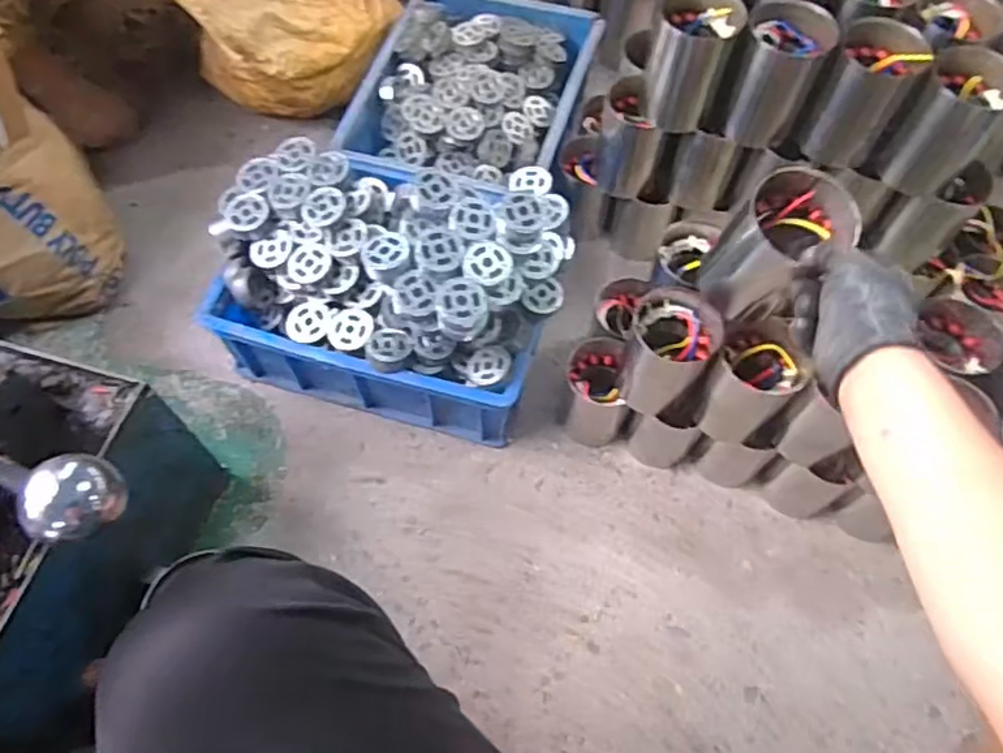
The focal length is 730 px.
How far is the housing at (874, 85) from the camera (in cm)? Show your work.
Edges: (905, 24), (808, 161)
Physical size: about 19.4 cm
Size in the image = sqrt((905 - 808)^2 + (161 - 24)^2) = 168 px
Distance from the camera = focal length * physical size / size in the image = 730 * 19.4 / 168 = 84.3 cm
